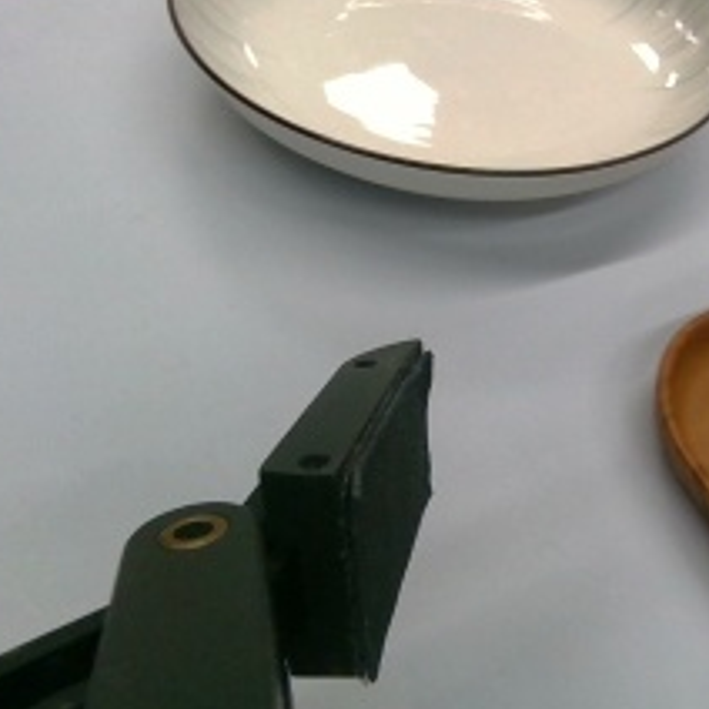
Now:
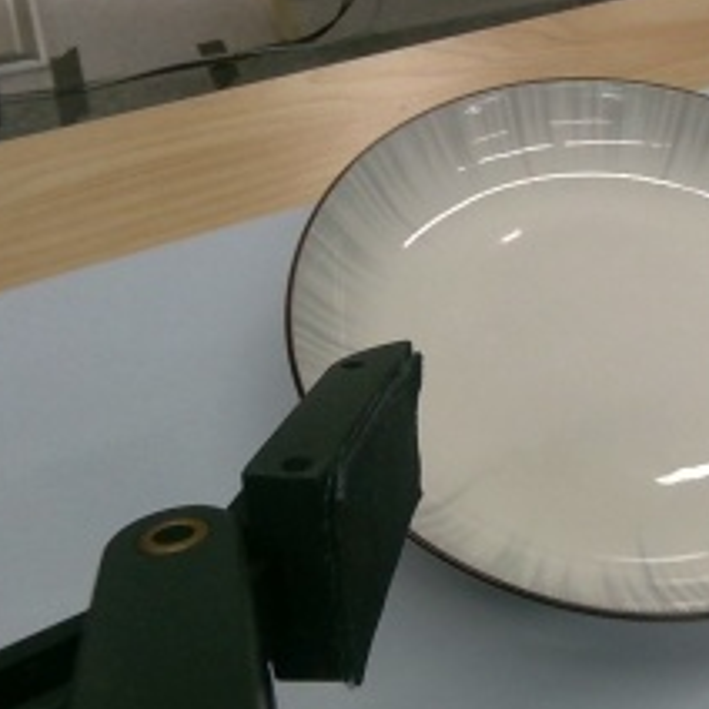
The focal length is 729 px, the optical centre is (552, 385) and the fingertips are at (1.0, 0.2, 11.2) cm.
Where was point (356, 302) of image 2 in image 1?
[249, 16]
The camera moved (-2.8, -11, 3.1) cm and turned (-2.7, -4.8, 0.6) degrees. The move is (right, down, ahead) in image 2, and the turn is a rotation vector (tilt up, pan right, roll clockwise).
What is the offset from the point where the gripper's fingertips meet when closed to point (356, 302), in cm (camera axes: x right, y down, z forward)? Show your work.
Same point in image 1: (249, 16)
Lens distortion: small
Without the rotation = (249, 16) rotated by (2.7, 4.8, -0.6) degrees = (308, -13)
Parallax in y = -13 − 302 = -315 px
Pixels from centre = -13 − 385 = -398 px
Depth = (focal length × move down − pixels from centre × move ahead) ÷ parallax = (729 × (-11) − (-398) × 3.1) ÷ (-315) = (-8019 − (-1233.8)) ÷ (-315) = -6785.2 ÷ (-315) = 21.5 cm
Right of the camera = (x − centre x) × depth ÷ focal length = (356 − 552) × 21.5 ÷ 729 = -5.8 cm
Down from the camera = (y − centre y) × depth ÷ focal length = (302 − 385) × 21.5 ÷ 729 = -2.4 cm
Offset = (right, down, depth) − fingertips = (-5.8, -2.4, 21.5) − (1.0, 0.2, 11.2) = (-6.8, -2.6, 10.3) cm
If I closed now, would that point be between the fingertips? no
